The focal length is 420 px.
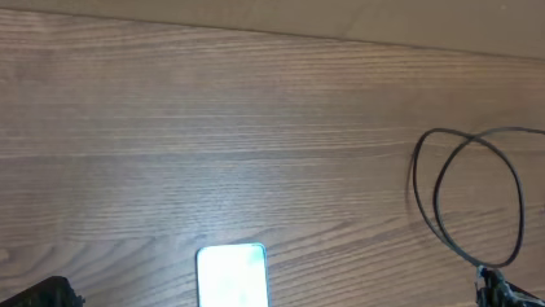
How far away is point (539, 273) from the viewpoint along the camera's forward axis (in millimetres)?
614

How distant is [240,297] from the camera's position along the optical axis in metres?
0.453

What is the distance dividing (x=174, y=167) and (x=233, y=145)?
75 mm

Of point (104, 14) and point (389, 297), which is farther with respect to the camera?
point (389, 297)

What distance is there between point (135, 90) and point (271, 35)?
0.641 ft

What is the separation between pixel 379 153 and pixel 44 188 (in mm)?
406

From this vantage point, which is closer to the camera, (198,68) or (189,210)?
(189,210)

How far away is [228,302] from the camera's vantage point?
448 millimetres

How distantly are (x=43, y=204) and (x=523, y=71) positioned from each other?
0.759 metres

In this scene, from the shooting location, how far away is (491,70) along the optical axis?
69.5 centimetres

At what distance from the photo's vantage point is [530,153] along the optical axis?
2.216 ft

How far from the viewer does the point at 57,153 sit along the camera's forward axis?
438 millimetres

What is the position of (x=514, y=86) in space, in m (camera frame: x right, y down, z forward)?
(0.414, -0.115, 0.705)

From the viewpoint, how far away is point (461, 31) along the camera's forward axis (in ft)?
2.043

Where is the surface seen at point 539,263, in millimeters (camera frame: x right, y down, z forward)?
(400, 165, 619)

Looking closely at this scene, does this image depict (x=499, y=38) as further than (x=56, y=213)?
Yes

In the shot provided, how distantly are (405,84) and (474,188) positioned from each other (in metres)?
0.184

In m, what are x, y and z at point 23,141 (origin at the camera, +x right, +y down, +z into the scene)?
(-0.253, -0.012, 0.430)

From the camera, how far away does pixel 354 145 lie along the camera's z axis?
0.563 m

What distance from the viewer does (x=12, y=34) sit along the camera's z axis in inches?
17.87

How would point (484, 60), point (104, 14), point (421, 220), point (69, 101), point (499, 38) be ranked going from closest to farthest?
point (69, 101), point (104, 14), point (421, 220), point (499, 38), point (484, 60)

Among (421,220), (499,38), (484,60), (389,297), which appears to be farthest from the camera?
(484,60)

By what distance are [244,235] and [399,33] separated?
1.204 feet
